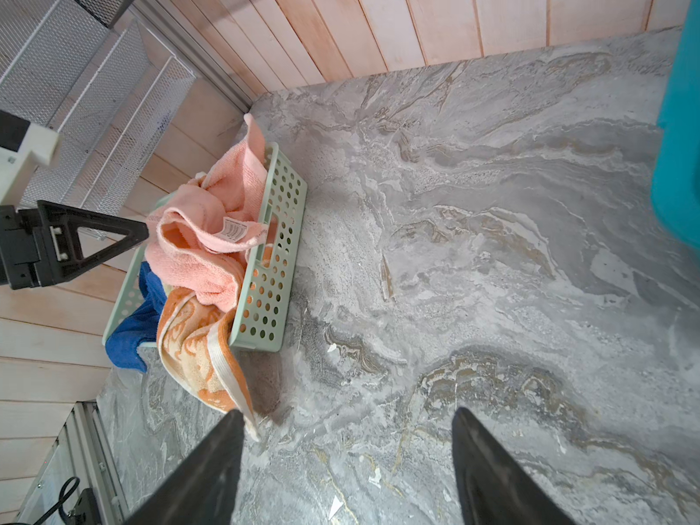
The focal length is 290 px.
Q1. Can you tell me whether the spot at (x=19, y=374) or the spot at (x=332, y=366) is closer to the camera?
A1. The spot at (x=332, y=366)

Q2. Which one's further back, the spot at (x=260, y=494) or the spot at (x=474, y=401)?
A2. The spot at (x=260, y=494)

Q3. Check if the spot at (x=502, y=190) is closer to camera than the spot at (x=14, y=409).
A3. Yes

Q4. What is the depth value of the spot at (x=305, y=353)? Report lengths in centimetres.
A4. 34.4 centimetres

Q5. If you stretched a string from the spot at (x=260, y=494) straight to the spot at (x=19, y=374), how long would it be? Report lengths in centimetres.
A5. 58.1 centimetres

Q6. how far the spot at (x=305, y=353) from the spot at (x=474, y=401)
Report lengths in centimetres.
A6. 18.6 centimetres

